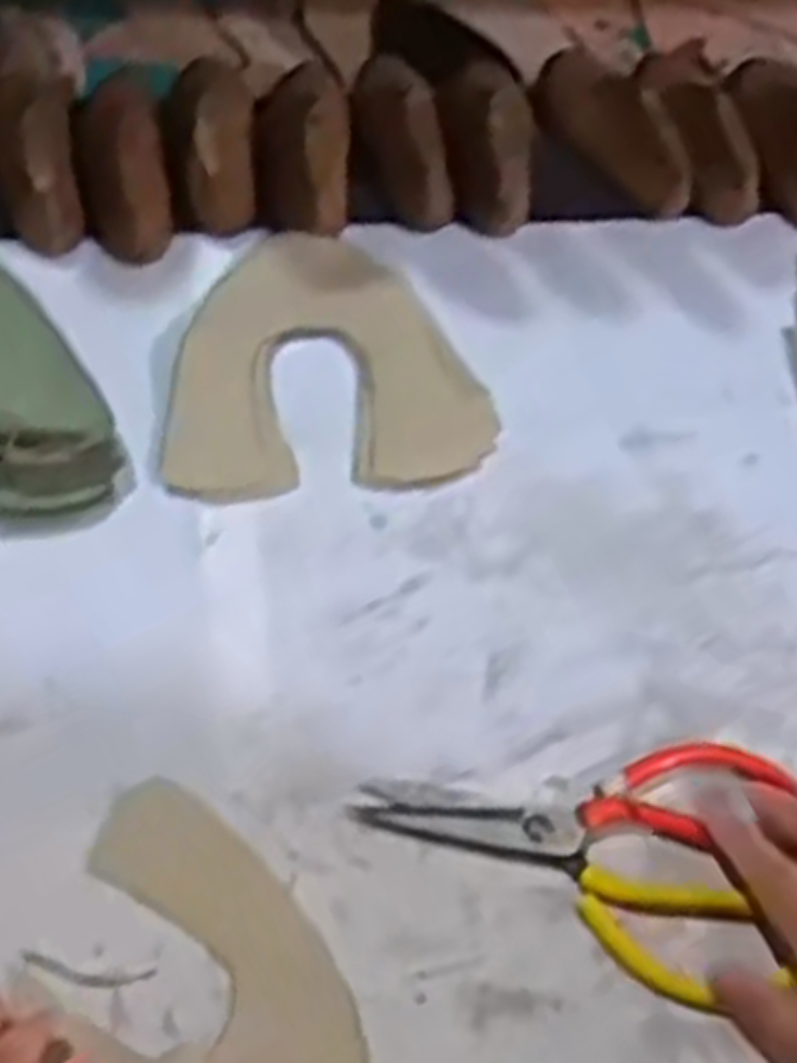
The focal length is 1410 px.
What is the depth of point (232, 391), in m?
0.772
